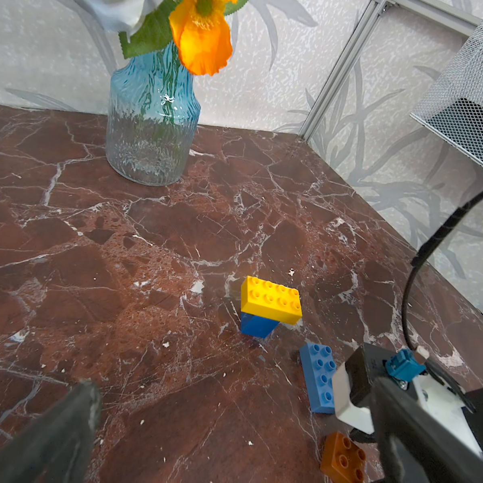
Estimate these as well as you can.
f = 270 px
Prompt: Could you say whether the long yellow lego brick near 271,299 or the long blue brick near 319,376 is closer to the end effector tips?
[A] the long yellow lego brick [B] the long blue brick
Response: [A] the long yellow lego brick

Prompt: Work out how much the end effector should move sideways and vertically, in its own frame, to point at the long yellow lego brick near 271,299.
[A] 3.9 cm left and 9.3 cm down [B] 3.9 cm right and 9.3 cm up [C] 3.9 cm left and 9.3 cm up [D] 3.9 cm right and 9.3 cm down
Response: [D] 3.9 cm right and 9.3 cm down

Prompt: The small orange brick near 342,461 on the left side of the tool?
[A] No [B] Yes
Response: [A] No

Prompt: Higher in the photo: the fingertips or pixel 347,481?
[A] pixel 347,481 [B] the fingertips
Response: [B] the fingertips

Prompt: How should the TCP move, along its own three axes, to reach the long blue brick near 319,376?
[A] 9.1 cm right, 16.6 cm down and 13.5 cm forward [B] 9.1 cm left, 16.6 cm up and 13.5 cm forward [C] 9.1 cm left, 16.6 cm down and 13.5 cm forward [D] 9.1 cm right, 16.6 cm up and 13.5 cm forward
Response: [A] 9.1 cm right, 16.6 cm down and 13.5 cm forward

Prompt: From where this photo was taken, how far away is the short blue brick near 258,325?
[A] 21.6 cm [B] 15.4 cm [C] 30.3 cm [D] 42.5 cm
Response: [C] 30.3 cm

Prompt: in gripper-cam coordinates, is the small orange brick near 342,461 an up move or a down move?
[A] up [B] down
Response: [B] down

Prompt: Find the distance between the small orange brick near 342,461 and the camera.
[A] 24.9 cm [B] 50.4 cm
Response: [A] 24.9 cm

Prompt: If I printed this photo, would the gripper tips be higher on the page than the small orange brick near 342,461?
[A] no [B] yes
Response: [B] yes

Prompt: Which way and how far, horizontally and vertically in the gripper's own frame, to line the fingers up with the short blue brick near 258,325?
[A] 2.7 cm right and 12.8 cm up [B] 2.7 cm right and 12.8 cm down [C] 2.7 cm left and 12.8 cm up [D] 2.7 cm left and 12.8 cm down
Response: [B] 2.7 cm right and 12.8 cm down

